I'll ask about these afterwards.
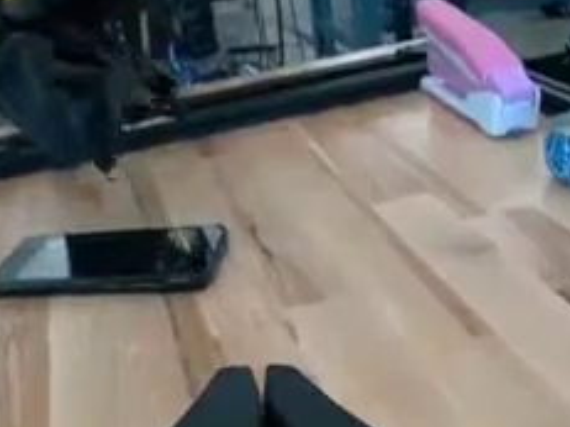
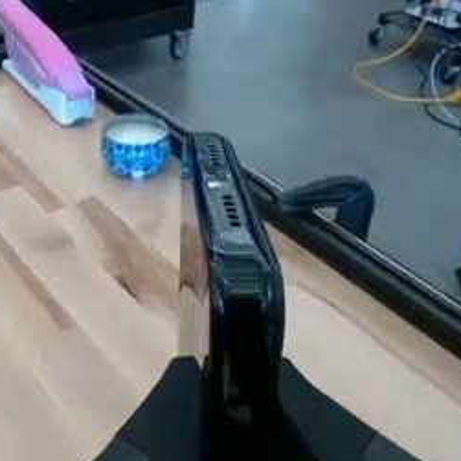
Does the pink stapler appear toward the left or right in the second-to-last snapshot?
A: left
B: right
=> B: right
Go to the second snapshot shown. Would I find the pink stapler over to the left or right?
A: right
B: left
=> B: left
